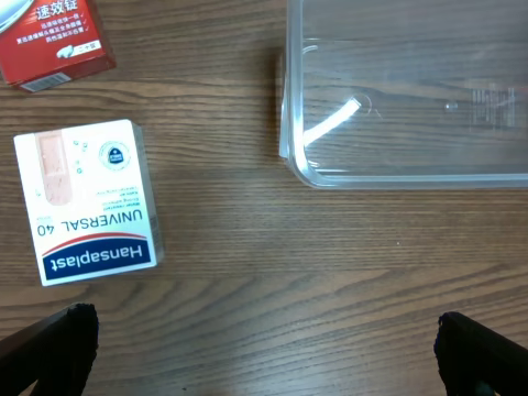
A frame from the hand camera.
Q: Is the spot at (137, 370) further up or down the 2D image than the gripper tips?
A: down
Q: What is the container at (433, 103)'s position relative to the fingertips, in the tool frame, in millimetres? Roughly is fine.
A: 147 mm to the right; 10 mm up; 244 mm forward
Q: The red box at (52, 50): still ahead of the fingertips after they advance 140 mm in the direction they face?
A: yes
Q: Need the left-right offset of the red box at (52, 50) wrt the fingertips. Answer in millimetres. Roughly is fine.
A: 149 mm to the left
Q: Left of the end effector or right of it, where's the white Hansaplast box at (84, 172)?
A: left
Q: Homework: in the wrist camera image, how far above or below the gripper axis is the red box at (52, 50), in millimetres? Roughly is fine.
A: 57 mm up
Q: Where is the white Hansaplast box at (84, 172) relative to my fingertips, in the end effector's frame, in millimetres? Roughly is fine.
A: 126 mm to the left; 20 mm down; 161 mm forward
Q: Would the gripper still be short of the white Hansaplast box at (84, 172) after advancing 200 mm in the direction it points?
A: no
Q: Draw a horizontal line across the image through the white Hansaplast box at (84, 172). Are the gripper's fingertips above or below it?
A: below
